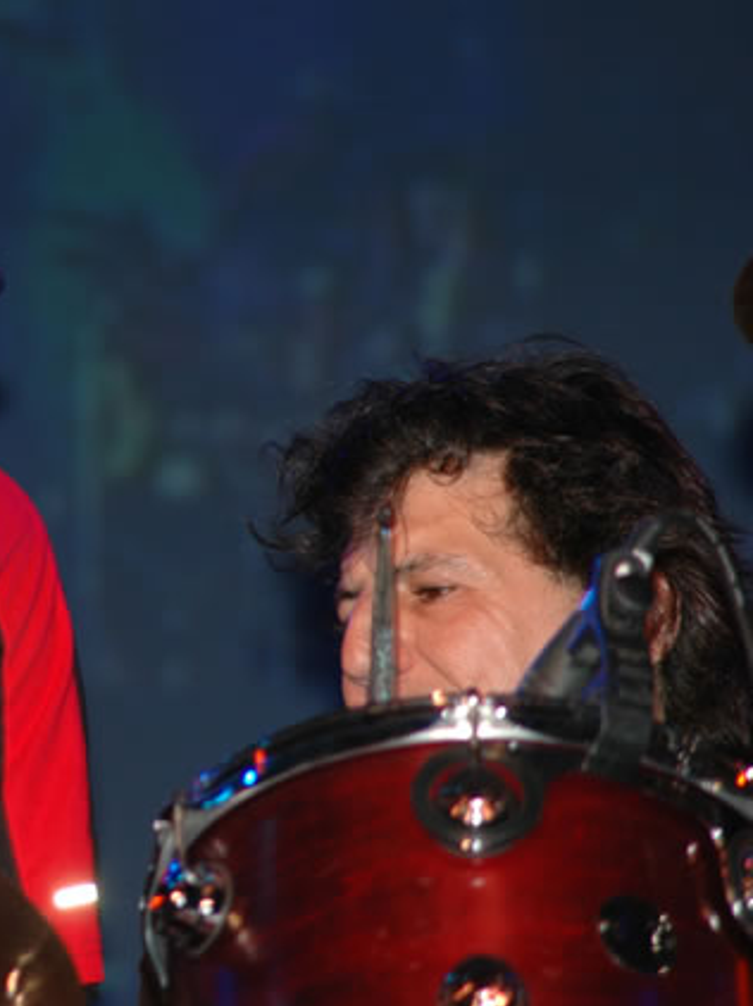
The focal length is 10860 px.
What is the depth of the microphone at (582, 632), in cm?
652.7
